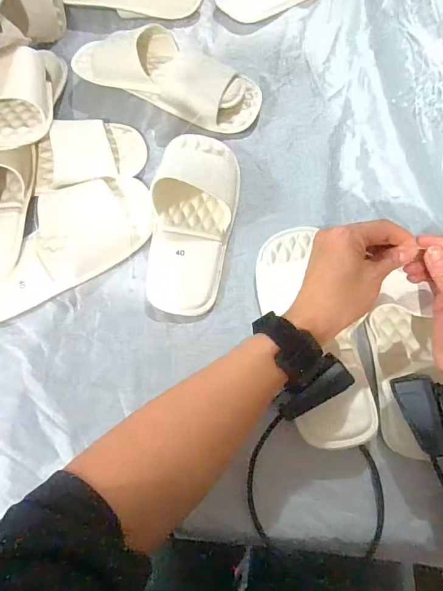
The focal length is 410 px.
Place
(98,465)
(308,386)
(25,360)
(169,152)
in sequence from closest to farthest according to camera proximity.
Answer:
1. (98,465)
2. (308,386)
3. (25,360)
4. (169,152)

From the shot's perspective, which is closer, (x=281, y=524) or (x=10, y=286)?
(x=281, y=524)

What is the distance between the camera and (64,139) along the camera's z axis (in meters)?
0.474

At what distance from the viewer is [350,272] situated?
327mm

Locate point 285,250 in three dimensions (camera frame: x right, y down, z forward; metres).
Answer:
(0.072, -0.051, 0.458)

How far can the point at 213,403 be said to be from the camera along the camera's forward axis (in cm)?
31.3

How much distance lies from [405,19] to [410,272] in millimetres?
501

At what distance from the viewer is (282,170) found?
1.729ft

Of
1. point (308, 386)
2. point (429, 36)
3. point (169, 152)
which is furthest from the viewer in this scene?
point (429, 36)

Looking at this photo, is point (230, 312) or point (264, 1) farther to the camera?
point (264, 1)

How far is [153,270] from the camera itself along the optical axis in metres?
0.446

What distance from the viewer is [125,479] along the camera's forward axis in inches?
10.74

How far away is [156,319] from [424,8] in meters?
0.660

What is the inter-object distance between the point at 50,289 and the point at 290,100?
0.409 metres

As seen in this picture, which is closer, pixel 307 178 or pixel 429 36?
pixel 307 178

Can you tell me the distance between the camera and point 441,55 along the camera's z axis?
0.604m

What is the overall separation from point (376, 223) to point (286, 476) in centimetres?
24.3

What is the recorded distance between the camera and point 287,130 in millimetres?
552

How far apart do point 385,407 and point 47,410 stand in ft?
1.089

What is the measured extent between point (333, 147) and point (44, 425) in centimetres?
47.5

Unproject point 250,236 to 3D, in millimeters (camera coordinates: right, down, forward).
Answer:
(34, -70, 484)

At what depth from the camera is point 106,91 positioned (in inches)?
22.45

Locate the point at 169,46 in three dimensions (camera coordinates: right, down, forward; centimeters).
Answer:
(-7.2, -34.2, 56.2)
